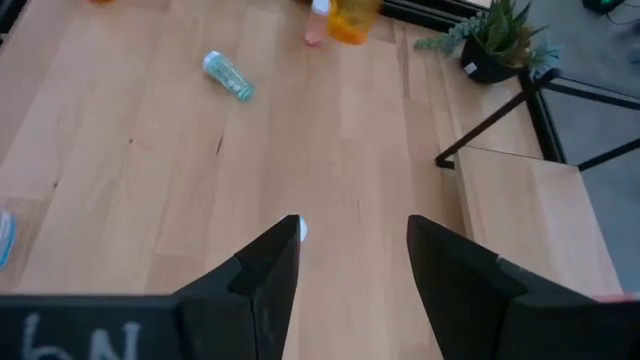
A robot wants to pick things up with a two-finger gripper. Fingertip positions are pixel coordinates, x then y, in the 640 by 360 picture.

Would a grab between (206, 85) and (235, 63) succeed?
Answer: Yes

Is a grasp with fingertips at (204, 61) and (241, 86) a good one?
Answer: No

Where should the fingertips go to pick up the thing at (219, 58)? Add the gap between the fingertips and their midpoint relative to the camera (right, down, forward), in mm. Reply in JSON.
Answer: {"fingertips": [[190, 84], [255, 69]], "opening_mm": 82, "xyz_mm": [-116, -123, 391]}

